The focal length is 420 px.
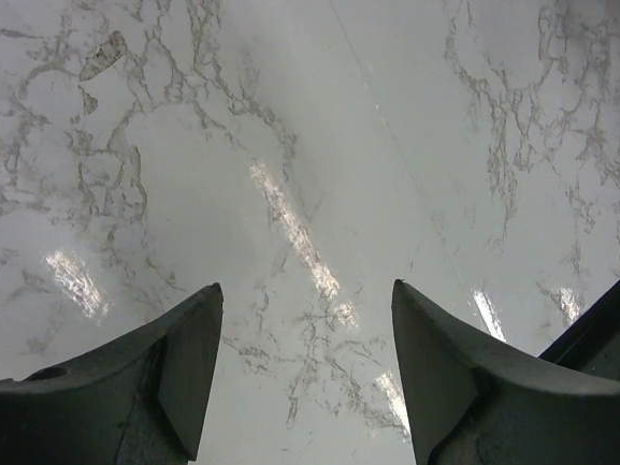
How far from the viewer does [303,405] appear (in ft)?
0.78

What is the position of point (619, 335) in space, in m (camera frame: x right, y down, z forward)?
(0.252, 0.084, 0.338)

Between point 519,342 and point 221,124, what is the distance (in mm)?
251

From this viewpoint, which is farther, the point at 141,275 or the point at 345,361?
the point at 345,361

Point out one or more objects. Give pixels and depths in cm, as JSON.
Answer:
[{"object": "marble desk", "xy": [283, 111], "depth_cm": 21.6}]

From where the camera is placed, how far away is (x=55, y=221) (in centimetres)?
18.3

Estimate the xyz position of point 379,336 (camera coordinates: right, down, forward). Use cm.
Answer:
(4.2, 6.3, 25.2)

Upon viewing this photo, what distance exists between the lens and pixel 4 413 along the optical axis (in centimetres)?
4.5

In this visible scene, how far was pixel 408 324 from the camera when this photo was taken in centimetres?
12.4

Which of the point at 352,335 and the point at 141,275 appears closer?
the point at 141,275

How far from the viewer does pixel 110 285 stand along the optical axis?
0.634 feet

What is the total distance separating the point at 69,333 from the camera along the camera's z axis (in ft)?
0.62

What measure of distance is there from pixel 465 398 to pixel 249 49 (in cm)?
18.5

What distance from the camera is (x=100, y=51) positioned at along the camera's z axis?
0.18m

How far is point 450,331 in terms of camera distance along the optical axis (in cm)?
9.9

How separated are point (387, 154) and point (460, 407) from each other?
17.9 centimetres

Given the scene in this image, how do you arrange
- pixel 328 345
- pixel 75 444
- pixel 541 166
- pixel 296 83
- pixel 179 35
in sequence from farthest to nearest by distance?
pixel 541 166, pixel 328 345, pixel 296 83, pixel 179 35, pixel 75 444

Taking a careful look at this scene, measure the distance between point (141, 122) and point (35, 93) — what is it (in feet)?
0.14
